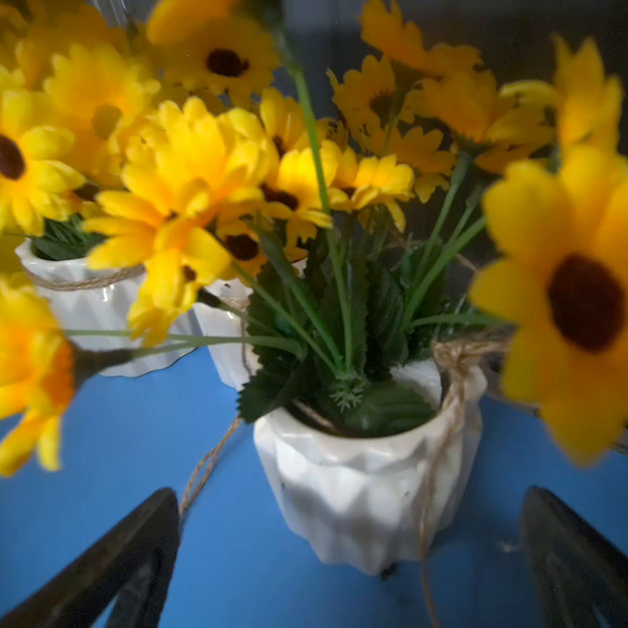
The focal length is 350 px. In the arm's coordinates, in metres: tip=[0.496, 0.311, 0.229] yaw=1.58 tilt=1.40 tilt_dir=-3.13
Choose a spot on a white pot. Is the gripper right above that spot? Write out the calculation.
White pot: pixel (96, 308)
Where the gripper would land: (363, 608)
Gap right in the image ≈ -0.159 m
Gap up in the image ≈ 0.122 m
Image right, in the arm's axes = (cos(yaw), sin(yaw)) = (cos(1.58), sin(1.58)) = (-0.009, 1.000)
Image up, in the arm's axes = (-sin(yaw), cos(yaw)) = (-1.000, -0.009)
Move = gap right · image right + gap up · image up = -0.159 · (-0.009, 1.000) + 0.122 · (-1.000, -0.009) = (-0.121, -0.160) m
Target = tip + move = (0.496, 0.311) + (-0.121, -0.160) = (0.375, 0.151) m
Distance to move = √((-0.121)² + (-0.160)²) = 0.201 m
Lined up (within 0.02 m)? 0.201 ≥ 0.02, so no
